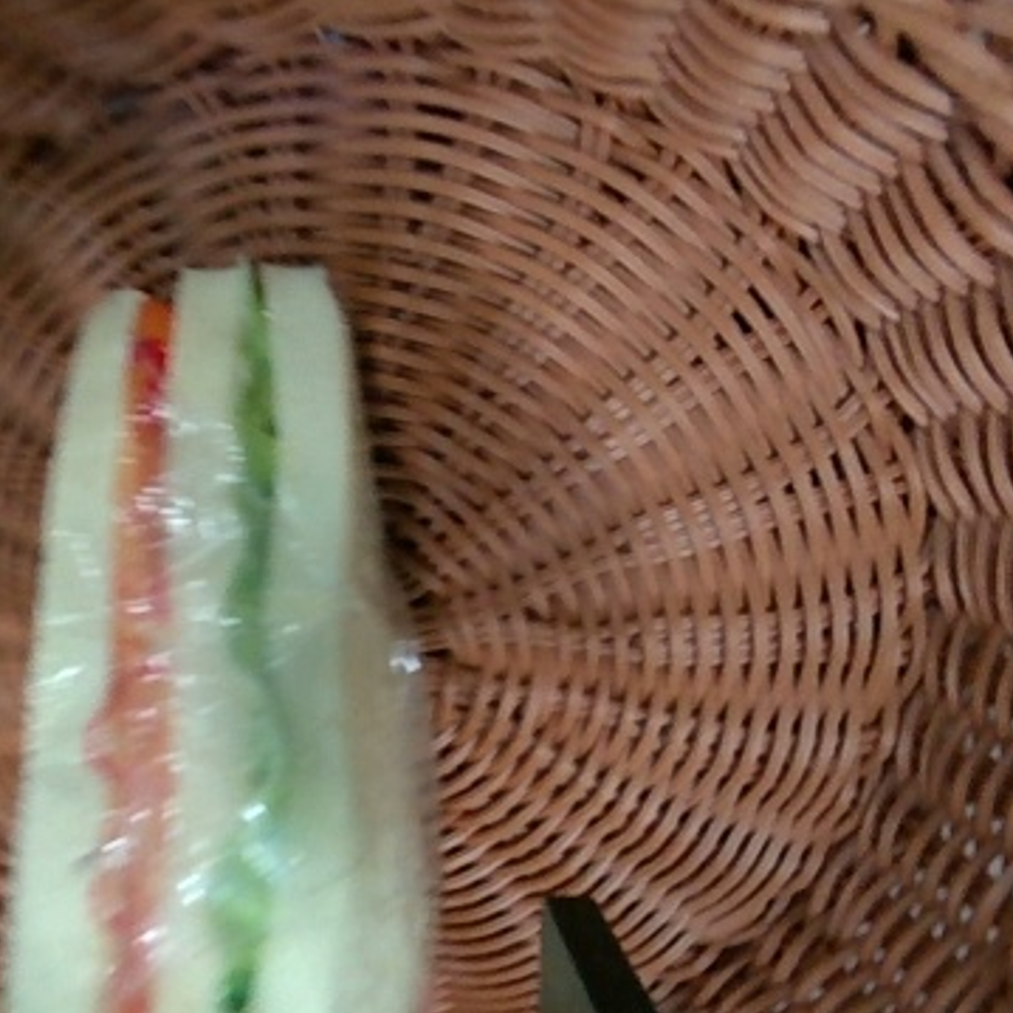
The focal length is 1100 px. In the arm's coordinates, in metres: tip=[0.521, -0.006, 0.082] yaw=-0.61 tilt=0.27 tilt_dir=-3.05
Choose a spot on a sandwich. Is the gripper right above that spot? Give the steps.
Sandwich: pixel (210, 878)
Going straight down, the gripper lands at: (287, 904)
Offset right in the image ≈ -0.008 m
Offset up in the image ≈ 0.010 m
Image right, in the arm's axes = (cos(yaw), sin(yaw)) = (cos(-0.61), sin(-0.61)) = (0.820, -0.573)
Image up, in the arm's axes = (-sin(yaw), cos(yaw)) = (0.573, 0.820)
Move = offset right × image right + offset up × image up = -0.008 × (0.820, -0.573) + 0.010 × (0.573, 0.820) = (-0.001, 0.013) m
New position = tip + move = (0.521, -0.006) + (-0.001, 0.013) = (0.520, 0.007) m
Length of the move = √((-0.001)² + 0.013²) = 0.013 m
Lined up (within 0.02 m)? 0.013 < 0.02, so yes
